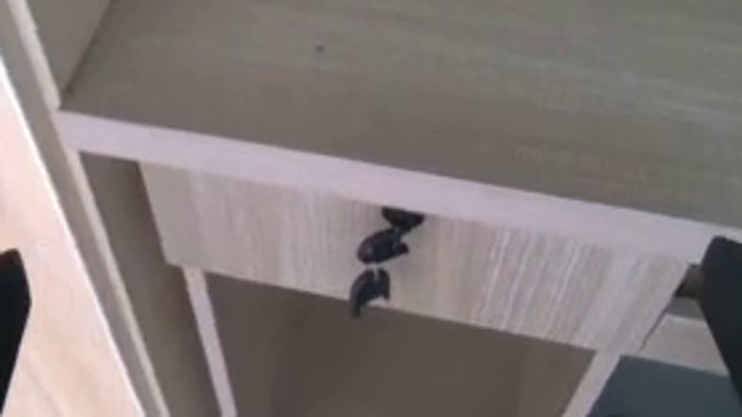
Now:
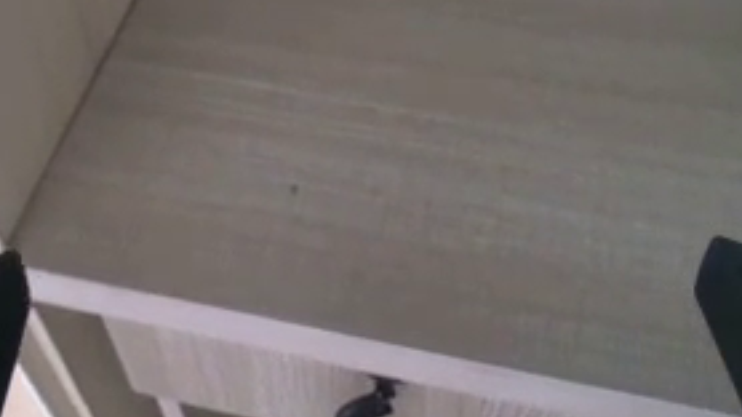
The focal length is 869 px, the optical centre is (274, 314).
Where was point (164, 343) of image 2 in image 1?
[196, 192]
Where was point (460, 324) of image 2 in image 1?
[470, 156]
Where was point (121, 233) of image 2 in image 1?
[165, 86]
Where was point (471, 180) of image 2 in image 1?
[478, 41]
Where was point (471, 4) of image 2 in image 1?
out of view
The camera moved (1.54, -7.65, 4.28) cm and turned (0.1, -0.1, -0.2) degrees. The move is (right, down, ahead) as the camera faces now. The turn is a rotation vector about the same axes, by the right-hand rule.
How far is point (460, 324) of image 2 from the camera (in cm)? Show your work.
In image 1: (470, 156)
Lens distortion: small
Corrected for the turn = (470, 156) rotated by (-0.1, 0.1, 0.2) degrees = (472, 158)
Parallax in y = 158 - 324 = -166 px
Pixels from centre = 158 - 314 = -156 px
Depth = (focal length · move down - pixels from centre · move ahead) / parallax = (869 · (-7.65) - (-156) · 4.28) / (-166) = (-6647.85 - (-667.68)) / (-166) = -5980.17 / (-166) = 36.0 cm
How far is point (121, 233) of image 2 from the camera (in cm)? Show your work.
In image 1: (165, 86)
Lens distortion: small
Corrected for the turn = (165, 86) rotated by (-0.1, 0.1, 0.2) degrees = (167, 87)
Parallax in y = 87 - 233 = -146 px
Pixels from centre = 87 - 314 = -227 px
Depth = (focal length · move down - pixels from centre · move ahead) / parallax = (869 · (-7.65) - (-227) · 4.28) / (-146) = (-6647.85 - (-971.56)) / (-146) = -5676.29 / (-146) = 38.9 cm
